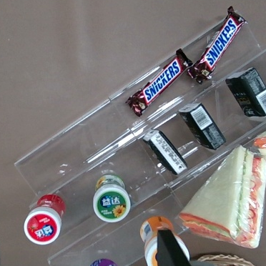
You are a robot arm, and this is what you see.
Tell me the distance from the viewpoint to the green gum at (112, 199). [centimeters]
40.7 centimeters
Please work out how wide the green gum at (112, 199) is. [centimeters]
5.4 centimeters
